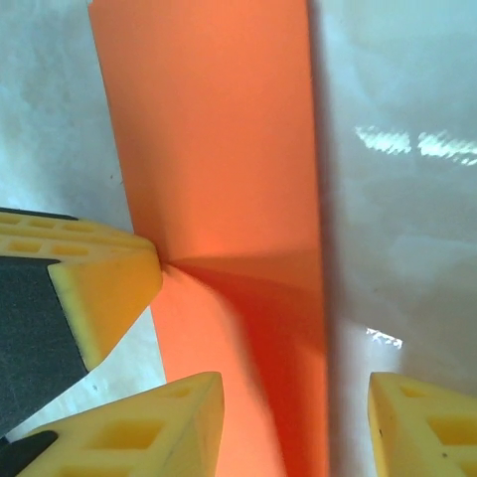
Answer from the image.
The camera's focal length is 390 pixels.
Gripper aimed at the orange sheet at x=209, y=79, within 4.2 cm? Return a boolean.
False
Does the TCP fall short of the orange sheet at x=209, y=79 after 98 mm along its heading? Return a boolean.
False
